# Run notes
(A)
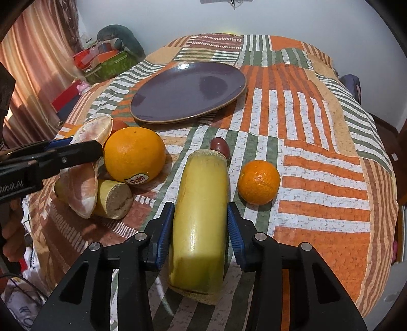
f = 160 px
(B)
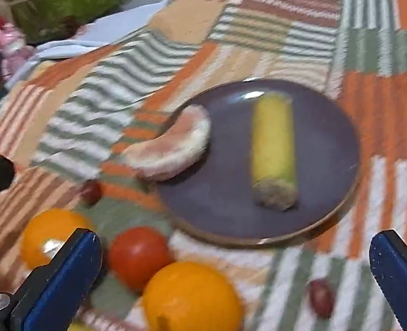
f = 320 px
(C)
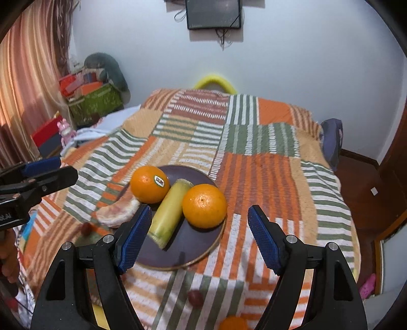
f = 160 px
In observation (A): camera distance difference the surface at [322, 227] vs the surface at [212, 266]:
22 mm
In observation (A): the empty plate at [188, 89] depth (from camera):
244 mm
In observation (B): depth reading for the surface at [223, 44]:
474 mm
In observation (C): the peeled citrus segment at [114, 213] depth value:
222 mm
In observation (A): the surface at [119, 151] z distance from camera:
123 mm
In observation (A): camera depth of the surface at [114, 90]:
317 mm
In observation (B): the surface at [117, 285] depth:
234 mm
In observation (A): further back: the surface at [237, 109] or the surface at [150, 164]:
The surface at [237, 109]
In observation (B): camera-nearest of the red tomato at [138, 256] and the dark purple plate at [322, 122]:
The red tomato
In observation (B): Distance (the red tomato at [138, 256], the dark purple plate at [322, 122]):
208 mm
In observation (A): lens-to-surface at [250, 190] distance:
113 mm
